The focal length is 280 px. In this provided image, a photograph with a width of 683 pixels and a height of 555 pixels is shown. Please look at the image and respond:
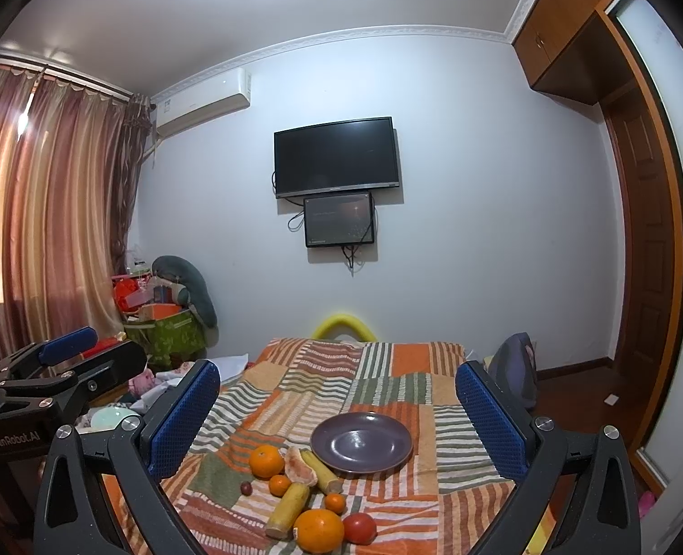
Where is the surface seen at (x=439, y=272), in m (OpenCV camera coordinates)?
(0.557, -0.028, 1.531)

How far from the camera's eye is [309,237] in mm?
1560

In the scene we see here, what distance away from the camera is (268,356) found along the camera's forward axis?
0.89 meters

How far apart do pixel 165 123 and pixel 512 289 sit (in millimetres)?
2704

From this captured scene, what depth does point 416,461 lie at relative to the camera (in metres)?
0.40

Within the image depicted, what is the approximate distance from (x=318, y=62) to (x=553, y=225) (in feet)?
6.17

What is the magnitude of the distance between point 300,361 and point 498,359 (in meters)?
1.20

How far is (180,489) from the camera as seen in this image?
301 mm

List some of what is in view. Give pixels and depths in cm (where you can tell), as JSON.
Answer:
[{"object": "plate", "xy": [361, 443], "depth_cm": 47.0}, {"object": "television", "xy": [336, 157], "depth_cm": 148.8}, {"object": "tomato", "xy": [360, 528]}]

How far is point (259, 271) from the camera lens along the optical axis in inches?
67.38

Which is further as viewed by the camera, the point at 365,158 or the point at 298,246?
the point at 298,246

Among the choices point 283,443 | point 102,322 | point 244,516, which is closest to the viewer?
point 244,516

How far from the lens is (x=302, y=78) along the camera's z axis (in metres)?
1.53

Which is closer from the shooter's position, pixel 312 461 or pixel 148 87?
pixel 312 461

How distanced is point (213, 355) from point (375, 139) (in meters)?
1.80

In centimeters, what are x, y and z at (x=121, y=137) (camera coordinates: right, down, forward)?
(-171.4, -112.5, 148.2)

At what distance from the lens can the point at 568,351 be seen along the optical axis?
1.43 metres

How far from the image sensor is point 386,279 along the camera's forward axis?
1.59 metres
